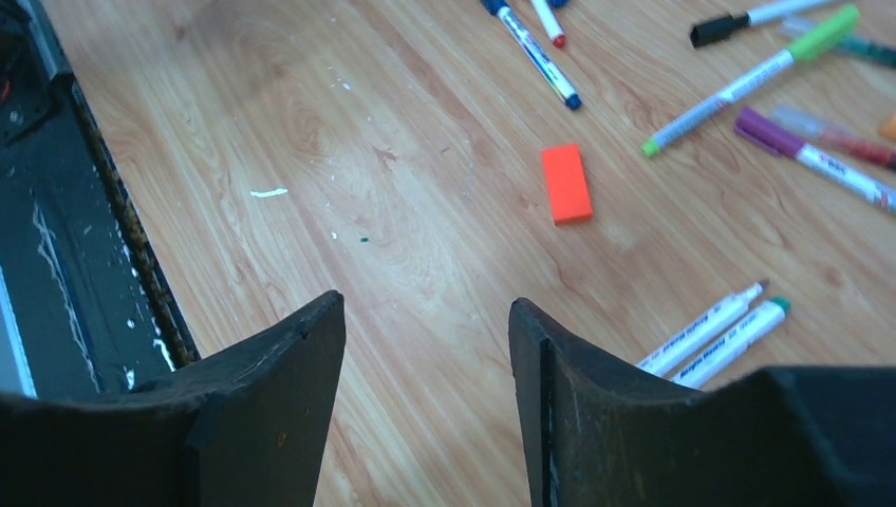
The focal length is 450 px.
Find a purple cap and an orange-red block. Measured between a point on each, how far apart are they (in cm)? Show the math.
Purple cap: pixel (782, 143), depth ≈ 27.2 cm
Orange-red block: pixel (561, 161), depth ≈ 29.7 cm
Offset across the image ≈ 12.8 cm
Depth offset = 29.7 - 27.2 = 2.5 cm
Distance = √(offset across the image² + depth offset²) = √(12.8² + 2.5²) = 13.0 cm
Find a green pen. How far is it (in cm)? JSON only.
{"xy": [838, 25], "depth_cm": 27.0}
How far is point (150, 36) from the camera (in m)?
0.439
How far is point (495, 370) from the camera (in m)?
0.289
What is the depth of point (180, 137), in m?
0.398
